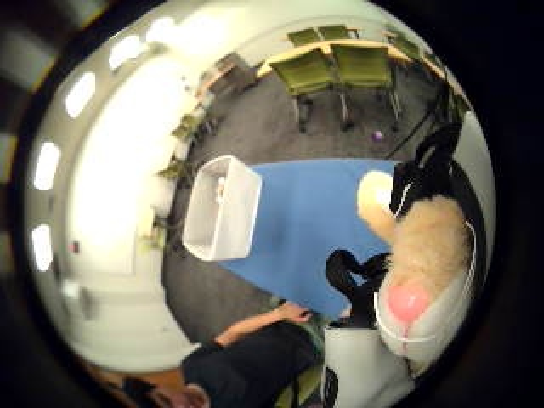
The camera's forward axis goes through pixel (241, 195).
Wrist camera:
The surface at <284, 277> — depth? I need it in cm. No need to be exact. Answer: It's about 35 centimeters away.
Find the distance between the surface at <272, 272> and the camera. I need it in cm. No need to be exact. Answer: 38 centimeters, roughly.
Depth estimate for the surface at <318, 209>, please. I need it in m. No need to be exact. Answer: About 0.36 meters.
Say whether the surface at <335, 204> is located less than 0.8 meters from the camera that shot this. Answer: yep
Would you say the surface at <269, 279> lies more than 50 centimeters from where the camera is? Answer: nope
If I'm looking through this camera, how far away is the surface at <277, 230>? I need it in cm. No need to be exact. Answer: Around 42 centimeters.
